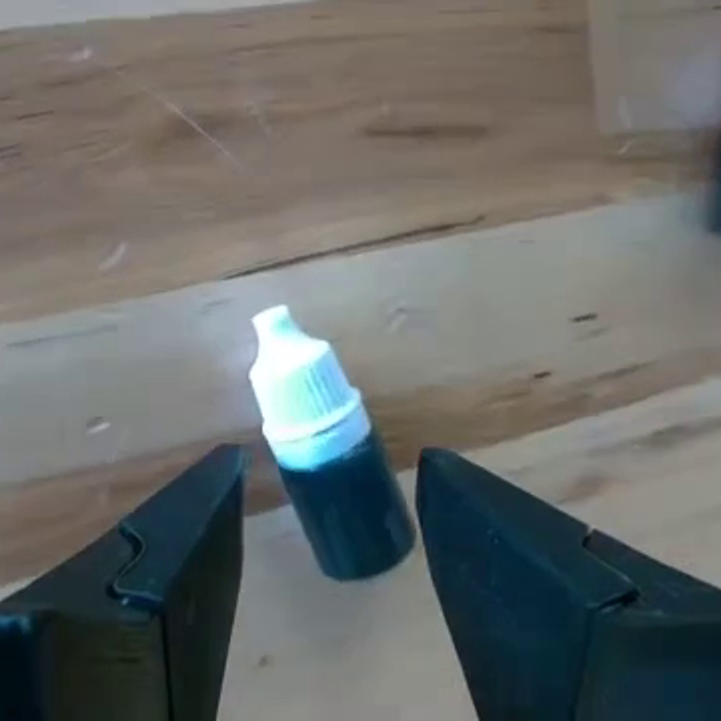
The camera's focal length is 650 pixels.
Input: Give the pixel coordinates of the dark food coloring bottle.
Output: x=327, y=475
